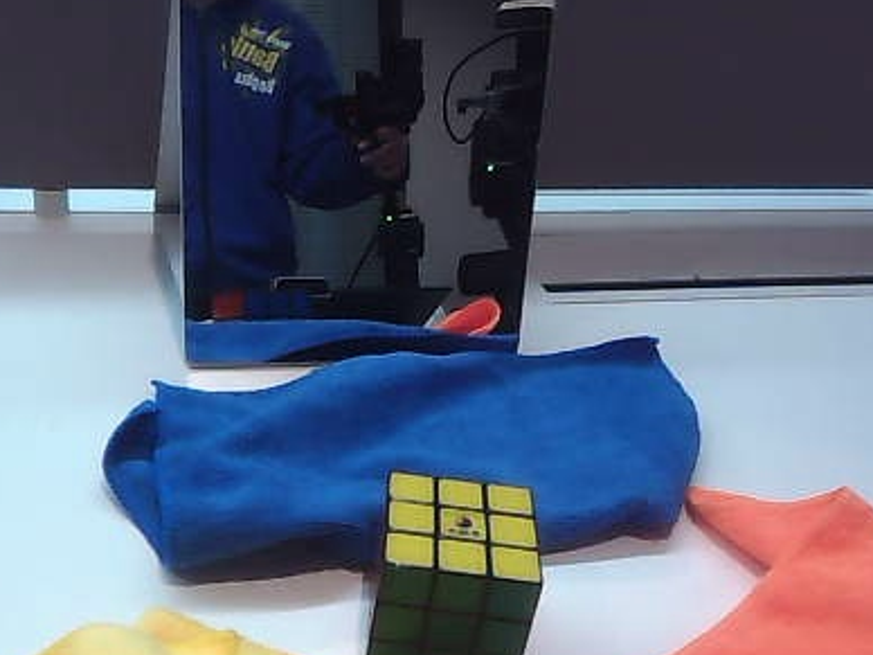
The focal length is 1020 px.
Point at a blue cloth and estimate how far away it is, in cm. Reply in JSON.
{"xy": [246, 485], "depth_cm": 42.5}
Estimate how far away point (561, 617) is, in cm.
42.1
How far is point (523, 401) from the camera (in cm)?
54.6
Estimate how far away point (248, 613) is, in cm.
40.7
